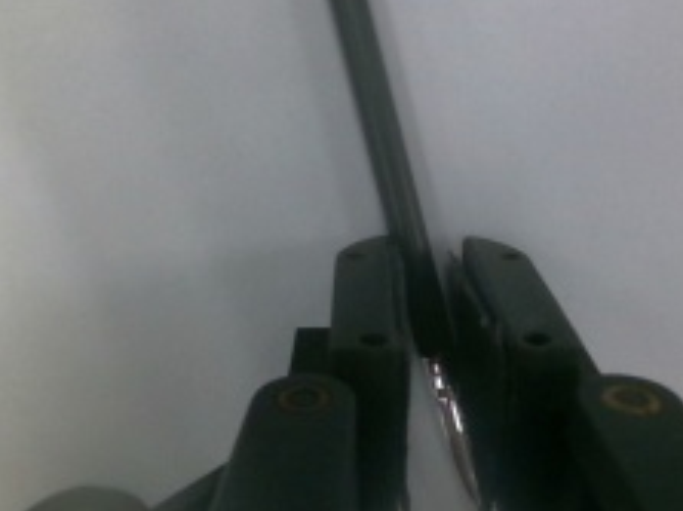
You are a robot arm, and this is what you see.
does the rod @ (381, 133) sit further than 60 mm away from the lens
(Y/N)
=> Y
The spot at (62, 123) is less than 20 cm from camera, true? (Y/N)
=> Y
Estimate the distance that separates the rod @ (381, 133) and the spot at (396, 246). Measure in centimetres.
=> around 1.8 cm
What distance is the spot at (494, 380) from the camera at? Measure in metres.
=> around 0.074 m
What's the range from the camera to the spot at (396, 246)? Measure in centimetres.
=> around 10.3 cm
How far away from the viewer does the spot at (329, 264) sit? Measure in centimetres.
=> around 11.0 cm
